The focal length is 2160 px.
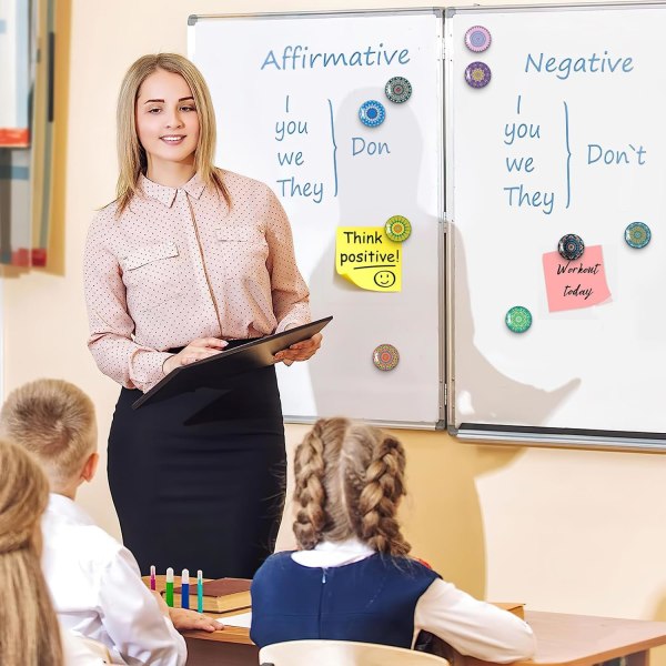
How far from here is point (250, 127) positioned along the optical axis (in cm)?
650

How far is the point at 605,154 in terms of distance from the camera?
5928 millimetres

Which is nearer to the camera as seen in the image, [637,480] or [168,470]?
[168,470]

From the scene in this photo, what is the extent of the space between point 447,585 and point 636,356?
2.62 m

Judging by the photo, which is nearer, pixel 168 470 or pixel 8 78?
pixel 168 470

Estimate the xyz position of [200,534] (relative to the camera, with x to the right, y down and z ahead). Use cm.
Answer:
(-31, 46, 498)

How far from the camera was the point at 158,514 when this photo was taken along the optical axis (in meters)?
5.00

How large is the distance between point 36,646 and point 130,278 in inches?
111

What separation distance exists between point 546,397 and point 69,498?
2666mm

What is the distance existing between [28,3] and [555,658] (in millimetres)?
3910

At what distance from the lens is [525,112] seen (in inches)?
238

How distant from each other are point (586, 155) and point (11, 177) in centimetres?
191

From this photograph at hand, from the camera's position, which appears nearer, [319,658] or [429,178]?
[319,658]

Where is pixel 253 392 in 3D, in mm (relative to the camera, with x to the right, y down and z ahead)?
(-183, 137, 4972)

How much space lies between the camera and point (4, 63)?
6.79 metres

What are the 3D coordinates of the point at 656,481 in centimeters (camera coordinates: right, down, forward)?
(89, 41, 591)

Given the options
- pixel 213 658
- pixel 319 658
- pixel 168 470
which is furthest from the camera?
pixel 168 470

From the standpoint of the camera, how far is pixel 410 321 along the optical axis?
20.4 ft

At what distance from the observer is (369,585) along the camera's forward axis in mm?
3322

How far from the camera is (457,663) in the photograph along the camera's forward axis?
349 cm

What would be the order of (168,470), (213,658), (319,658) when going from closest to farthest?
(319,658) < (213,658) < (168,470)

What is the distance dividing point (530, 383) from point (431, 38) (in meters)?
1.03

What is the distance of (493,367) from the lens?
20.0 ft
